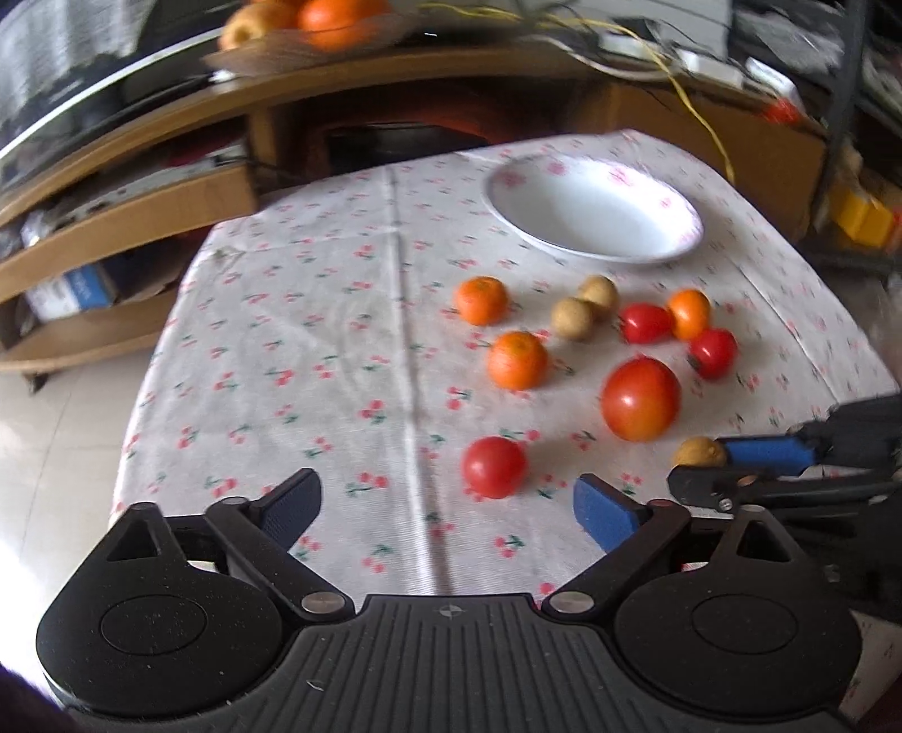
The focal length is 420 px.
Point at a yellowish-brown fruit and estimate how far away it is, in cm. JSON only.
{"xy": [571, 314], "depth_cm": 24.0}
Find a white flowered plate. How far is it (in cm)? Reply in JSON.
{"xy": [599, 210], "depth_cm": 34.1}
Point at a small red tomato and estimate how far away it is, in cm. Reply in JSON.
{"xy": [712, 349], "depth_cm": 21.5}
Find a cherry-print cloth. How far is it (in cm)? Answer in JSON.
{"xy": [314, 342], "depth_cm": 25.7}
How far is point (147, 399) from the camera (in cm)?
22.8
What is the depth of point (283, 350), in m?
0.25
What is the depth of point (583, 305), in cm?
24.1
